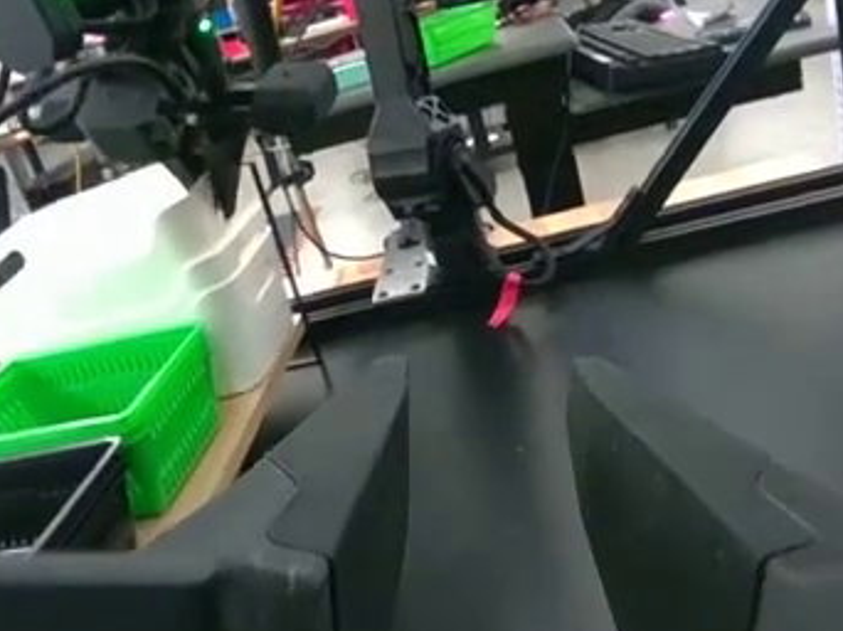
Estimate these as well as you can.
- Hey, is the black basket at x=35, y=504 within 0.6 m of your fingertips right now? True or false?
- True.
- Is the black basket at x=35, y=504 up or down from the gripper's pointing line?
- Down.
